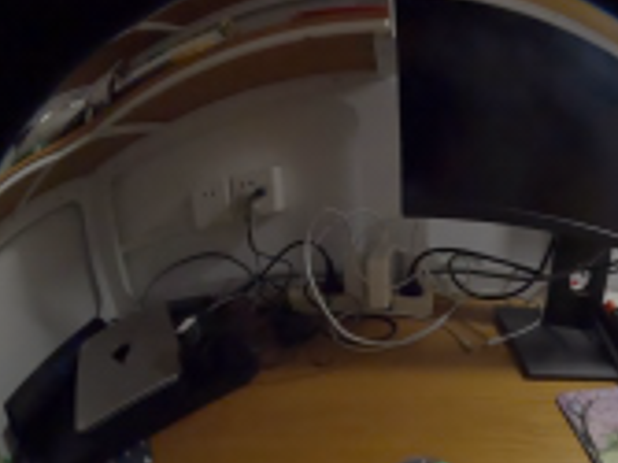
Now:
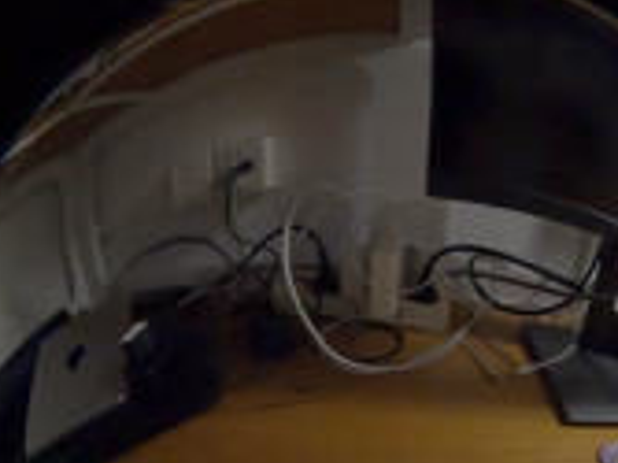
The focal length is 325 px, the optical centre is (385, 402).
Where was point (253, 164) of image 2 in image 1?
[266, 191]
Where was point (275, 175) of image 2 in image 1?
[283, 199]
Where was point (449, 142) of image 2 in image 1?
[414, 177]
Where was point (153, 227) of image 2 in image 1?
[177, 245]
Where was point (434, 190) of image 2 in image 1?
[408, 209]
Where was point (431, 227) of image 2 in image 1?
[413, 236]
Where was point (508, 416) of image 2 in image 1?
[480, 374]
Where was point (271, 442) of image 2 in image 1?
[300, 400]
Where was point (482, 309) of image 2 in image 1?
[461, 298]
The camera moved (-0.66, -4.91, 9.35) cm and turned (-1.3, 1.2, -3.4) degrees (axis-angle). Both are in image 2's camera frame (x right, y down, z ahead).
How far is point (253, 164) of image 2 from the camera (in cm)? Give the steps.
In image 1: (266, 191)
Lens distortion: too large to triangulate
Depth by eye ≈ 32.4 cm
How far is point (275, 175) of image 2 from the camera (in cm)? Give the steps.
In image 1: (283, 199)
Lens distortion: too large to triangulate
Depth by eye ≈ 36.4 cm
